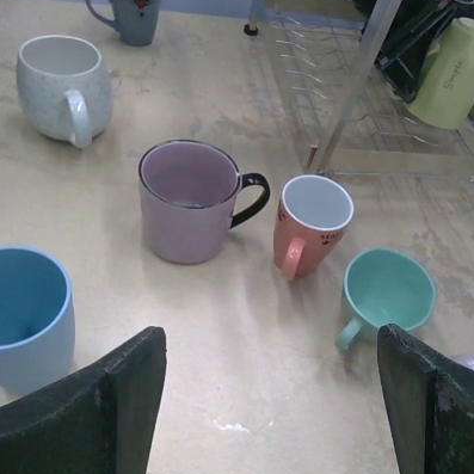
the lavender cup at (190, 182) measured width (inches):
4.4
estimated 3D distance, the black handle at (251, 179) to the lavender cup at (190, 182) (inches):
2.7
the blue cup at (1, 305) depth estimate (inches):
13.3
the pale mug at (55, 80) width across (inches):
3.6
